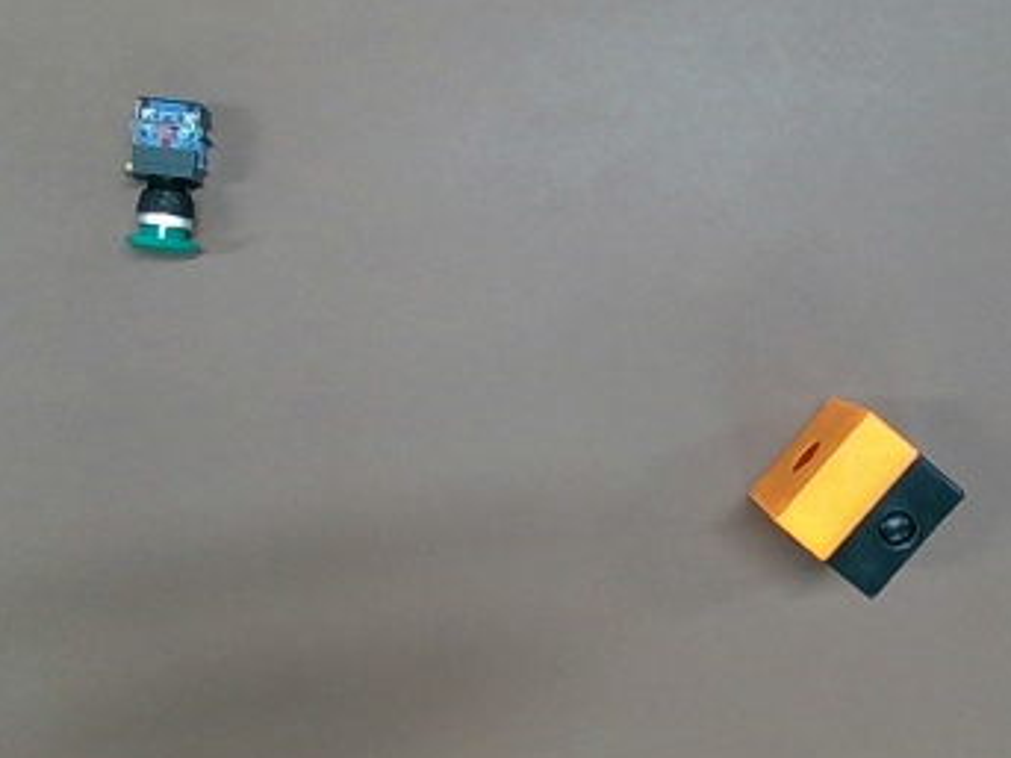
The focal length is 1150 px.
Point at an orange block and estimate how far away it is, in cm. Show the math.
Position in the image: (847, 455)
Opposite edges: (787, 529), (881, 418)
Apparent size = √((881 − 787)² + (529 − 418)²) = 145 px
Actual size ≈ 7.1 cm
Distance = focal length × actual size / apparent size = 1150 × 7.1 / 145 = 56.3 cm
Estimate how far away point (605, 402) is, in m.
0.636
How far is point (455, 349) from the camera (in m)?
0.633
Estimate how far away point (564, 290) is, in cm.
62.8
